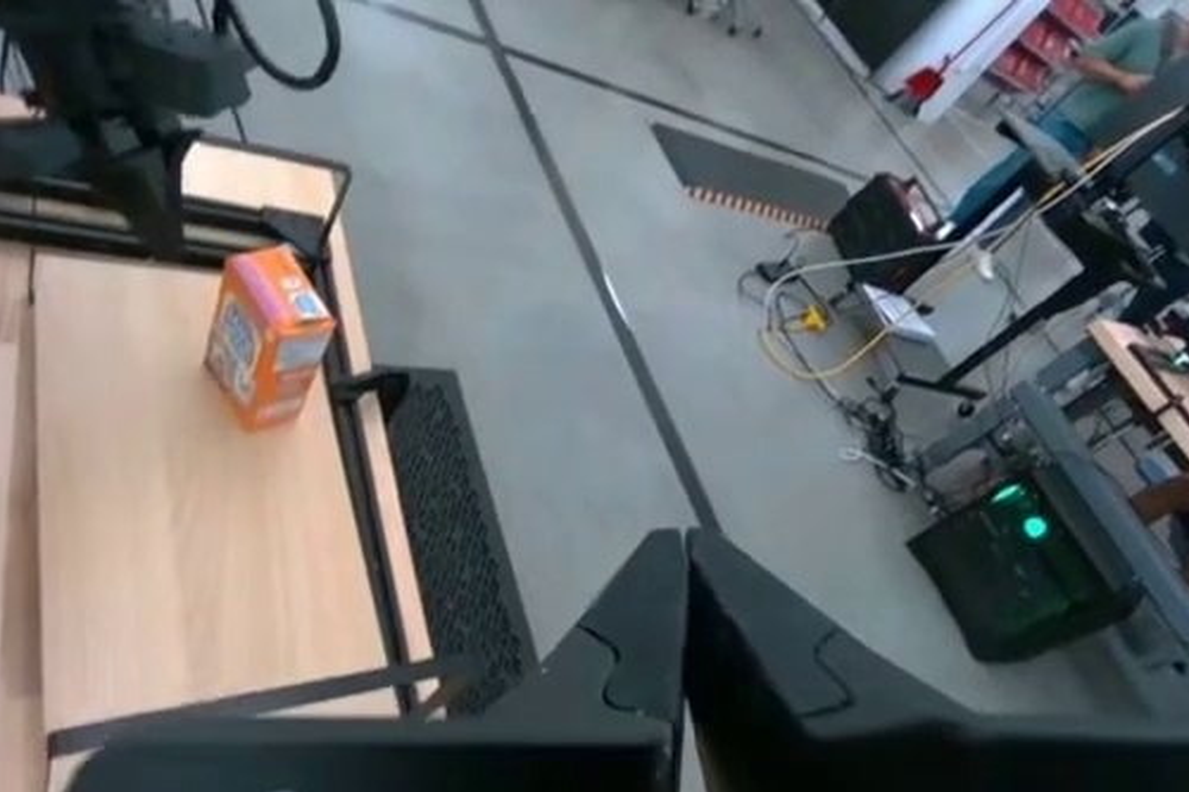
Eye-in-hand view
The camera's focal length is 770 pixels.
Length of the orange box at (274, 324) (longest side) (cm)?
=> Roughly 13.3 cm.
